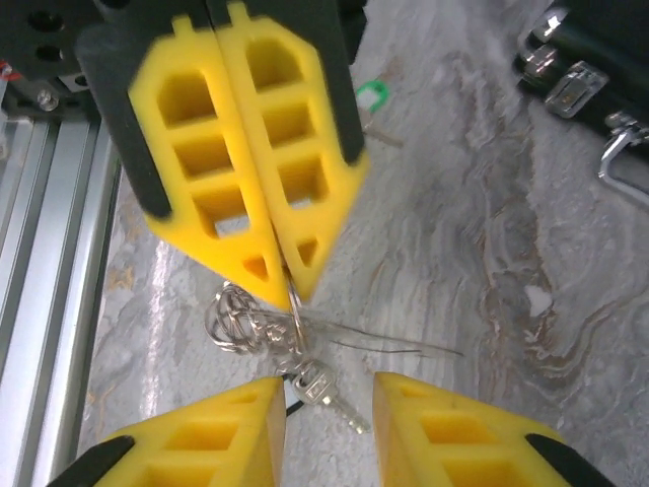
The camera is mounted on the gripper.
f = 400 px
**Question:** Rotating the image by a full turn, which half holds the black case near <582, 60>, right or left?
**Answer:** right

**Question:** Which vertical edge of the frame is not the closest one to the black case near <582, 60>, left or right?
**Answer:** left

